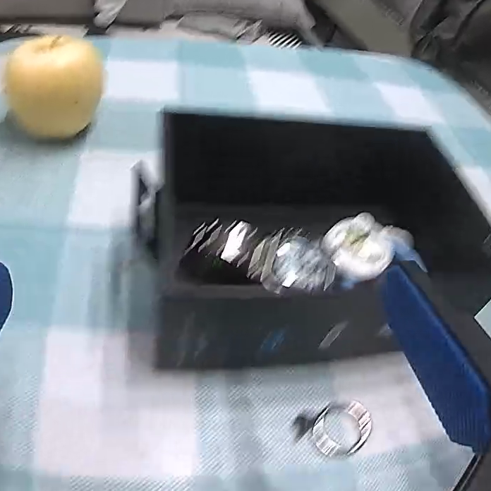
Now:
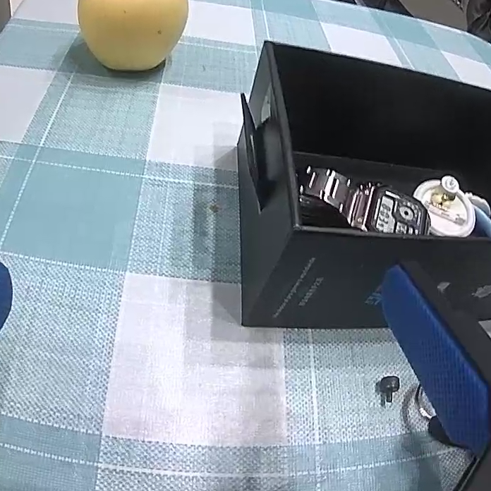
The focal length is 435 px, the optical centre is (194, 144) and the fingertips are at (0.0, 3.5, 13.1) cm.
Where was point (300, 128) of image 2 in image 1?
[202, 186]
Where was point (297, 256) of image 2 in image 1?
[175, 319]
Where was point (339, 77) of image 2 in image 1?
[235, 138]
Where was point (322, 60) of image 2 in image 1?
[215, 125]
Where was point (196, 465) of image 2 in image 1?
out of view
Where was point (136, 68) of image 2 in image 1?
[60, 136]
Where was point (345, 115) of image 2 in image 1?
[248, 168]
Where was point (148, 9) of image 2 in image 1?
[64, 82]
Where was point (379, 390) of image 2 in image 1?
[295, 424]
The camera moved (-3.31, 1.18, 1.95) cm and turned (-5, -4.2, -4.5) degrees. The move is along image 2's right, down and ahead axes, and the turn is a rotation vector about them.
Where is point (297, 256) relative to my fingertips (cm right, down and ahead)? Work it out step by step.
In image 1: (175, 319)
Lens distortion: noticeable, but triangulation still works here
Corrected for the turn = (175, 319) rotated by (5, 4.2, 4.5) degrees = (195, 275)
Shift in x = 195 - 297 = -102 px
Pixels from centre = 195 - 194 = 1 px
Depth = (focal length * move right - pixels from centre * move ahead) / shift = (435 * (-3.31) - 1 * 1.95) / (-102) = (-1439.85 - 1.95) / (-102) = -1441.8 / (-102) = 14.1 cm
Right of the camera ~ 3.5 cm
Down from the camera ~ 3.8 cm
Offset = (right, down, depth) - fingertips = (3.5, 3.8, 14.1) - (0.0, 3.5, 13.1) = (3.5, 0.3, 1.0) cm
Between the fingers? maybe
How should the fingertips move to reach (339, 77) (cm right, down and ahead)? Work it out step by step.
In image 1: (235, 138)
Lens distortion: too large to triangulate
Depth ~ 22.0 cm
Right of the camera ~ 7.7 cm
Down from the camera ~ -3.5 cm
Offset = (right, down, depth) - fingertips = (7.7, -3.5, 22.0) - (0.0, 3.5, 13.1) = (7.7, -7.0, 8.9) cm
Between the fingers? no
